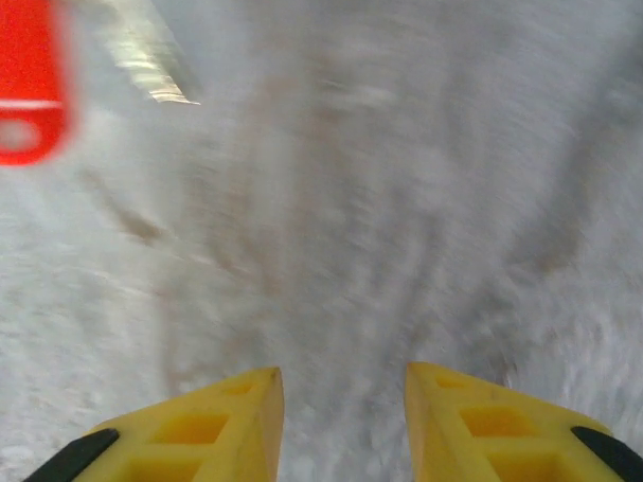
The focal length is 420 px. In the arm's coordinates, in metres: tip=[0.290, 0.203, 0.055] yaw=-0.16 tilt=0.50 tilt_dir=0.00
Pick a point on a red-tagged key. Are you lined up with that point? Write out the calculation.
Red-tagged key: pixel (34, 106)
Where the gripper would land: (281, 304)
Offset right in the picture ≈ -0.049 m
Offset up in the picture ≈ 0.061 m
Picture right, in the arm's axes = (cos(yaw), sin(yaw)) = (cos(-0.16), sin(-0.16)) = (0.987, -0.159)
Picture up, in the arm's axes = (-sin(yaw), cos(yaw)) = (0.159, 0.987)
Move = offset right × picture right + offset up × picture up = -0.049 × (0.987, -0.159) + 0.061 × (0.159, 0.987) = (-0.039, 0.068) m
Goal = tip + move = (0.290, 0.203) + (-0.039, 0.068) = (0.251, 0.271) m
Length of the move = √((-0.039)² + 0.068²) = 0.078 m
Lined up (within 0.02 m)? 0.078 ≥ 0.02, so no
